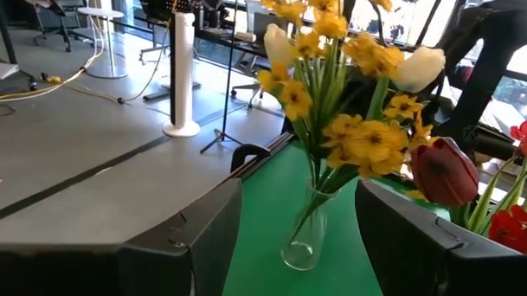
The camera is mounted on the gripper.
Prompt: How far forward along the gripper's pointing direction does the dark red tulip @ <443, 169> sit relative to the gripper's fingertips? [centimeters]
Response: 5.9

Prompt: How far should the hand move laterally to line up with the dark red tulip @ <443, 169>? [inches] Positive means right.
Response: 3.7

